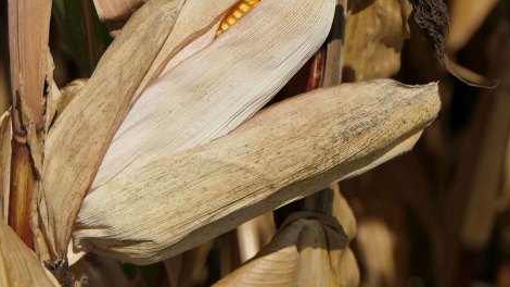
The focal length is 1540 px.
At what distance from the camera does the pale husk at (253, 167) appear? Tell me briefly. About 0.736 metres.
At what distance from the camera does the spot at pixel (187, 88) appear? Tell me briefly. About 0.735 metres.
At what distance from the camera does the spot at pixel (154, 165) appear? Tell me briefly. About 0.723 metres.
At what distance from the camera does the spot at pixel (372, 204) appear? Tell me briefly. About 1.232 metres.
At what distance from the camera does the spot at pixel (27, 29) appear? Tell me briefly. About 0.691 metres.
